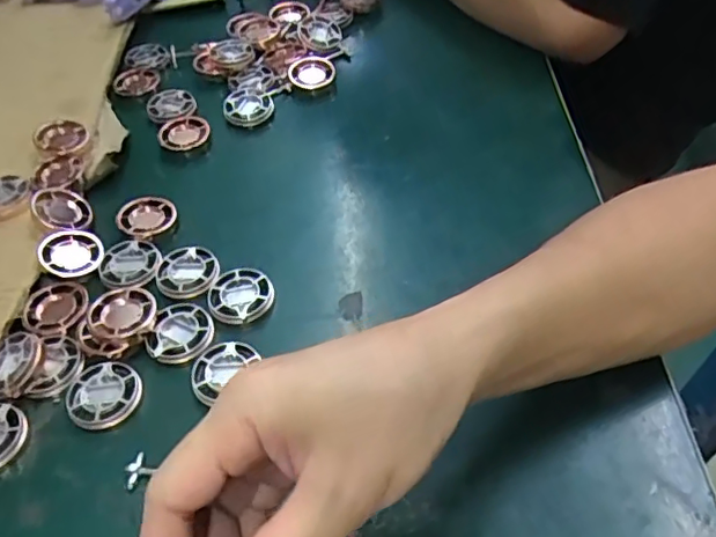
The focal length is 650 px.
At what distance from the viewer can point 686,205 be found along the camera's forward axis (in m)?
0.34

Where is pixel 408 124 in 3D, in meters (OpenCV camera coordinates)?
(0.040, -0.114, 0.514)

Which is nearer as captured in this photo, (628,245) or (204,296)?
(628,245)

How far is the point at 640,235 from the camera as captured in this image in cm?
31.1

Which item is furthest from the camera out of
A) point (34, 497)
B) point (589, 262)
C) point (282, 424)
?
point (34, 497)

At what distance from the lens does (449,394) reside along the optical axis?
0.757 feet

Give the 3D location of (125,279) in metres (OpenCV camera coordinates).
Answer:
(-0.148, 0.007, 0.415)

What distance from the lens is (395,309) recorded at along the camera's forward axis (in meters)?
0.40

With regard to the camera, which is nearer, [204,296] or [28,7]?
[204,296]

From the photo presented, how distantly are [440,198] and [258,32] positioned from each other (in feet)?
0.82

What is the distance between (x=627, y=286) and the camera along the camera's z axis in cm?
30.1

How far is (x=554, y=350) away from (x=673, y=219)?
0.10 metres

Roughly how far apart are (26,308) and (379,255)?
222mm

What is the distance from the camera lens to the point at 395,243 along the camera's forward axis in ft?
1.43

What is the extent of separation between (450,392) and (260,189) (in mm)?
282

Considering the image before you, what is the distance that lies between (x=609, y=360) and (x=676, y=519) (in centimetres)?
8.0

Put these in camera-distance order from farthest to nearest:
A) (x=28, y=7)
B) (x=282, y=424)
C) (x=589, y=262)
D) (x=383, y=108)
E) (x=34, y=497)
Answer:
(x=28, y=7) → (x=383, y=108) → (x=34, y=497) → (x=589, y=262) → (x=282, y=424)

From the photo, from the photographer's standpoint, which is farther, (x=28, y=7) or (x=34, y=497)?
(x=28, y=7)

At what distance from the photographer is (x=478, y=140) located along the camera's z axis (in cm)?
51.0

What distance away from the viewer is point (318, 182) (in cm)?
47.7

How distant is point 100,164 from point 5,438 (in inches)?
8.32

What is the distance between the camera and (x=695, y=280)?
1.051 ft

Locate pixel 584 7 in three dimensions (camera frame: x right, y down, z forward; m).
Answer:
(0.180, -0.207, 0.517)
